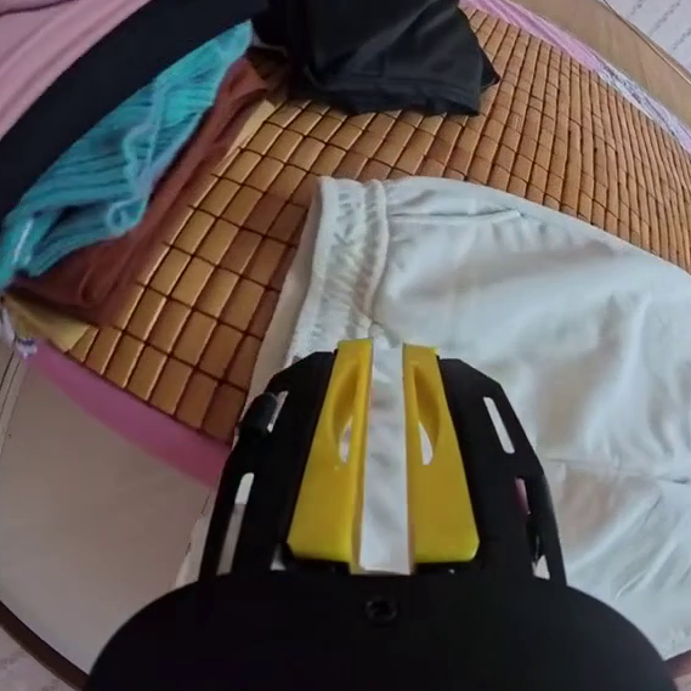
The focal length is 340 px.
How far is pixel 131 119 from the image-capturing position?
0.126m

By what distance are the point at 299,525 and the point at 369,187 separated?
21.3 cm

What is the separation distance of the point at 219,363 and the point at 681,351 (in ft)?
1.422

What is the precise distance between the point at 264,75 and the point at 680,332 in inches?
20.09

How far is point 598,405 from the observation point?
0.213 m

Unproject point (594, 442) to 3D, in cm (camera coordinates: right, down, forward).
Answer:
(18.7, 7.6, 20.9)

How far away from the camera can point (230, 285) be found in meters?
0.224

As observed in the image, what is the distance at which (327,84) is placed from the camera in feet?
0.684

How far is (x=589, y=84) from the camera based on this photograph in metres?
0.361

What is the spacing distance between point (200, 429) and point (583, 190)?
1.366 ft

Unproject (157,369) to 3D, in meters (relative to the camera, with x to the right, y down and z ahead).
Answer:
(-0.123, 0.016, 0.206)

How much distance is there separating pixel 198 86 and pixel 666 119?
830mm

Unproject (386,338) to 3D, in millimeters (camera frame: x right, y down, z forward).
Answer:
(26, -4, 211)

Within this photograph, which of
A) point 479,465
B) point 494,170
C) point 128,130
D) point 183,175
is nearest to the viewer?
point 479,465

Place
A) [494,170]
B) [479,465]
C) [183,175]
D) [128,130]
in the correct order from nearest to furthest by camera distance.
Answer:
[479,465] < [128,130] < [183,175] < [494,170]

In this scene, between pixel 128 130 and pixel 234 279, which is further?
pixel 234 279

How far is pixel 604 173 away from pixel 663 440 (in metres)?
0.310

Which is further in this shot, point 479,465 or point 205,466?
point 205,466

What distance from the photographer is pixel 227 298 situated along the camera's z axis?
22.2cm

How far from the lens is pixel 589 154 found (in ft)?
0.989

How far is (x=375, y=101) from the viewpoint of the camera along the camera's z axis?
249mm

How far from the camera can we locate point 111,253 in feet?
0.495

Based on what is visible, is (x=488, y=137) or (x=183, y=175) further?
(x=488, y=137)
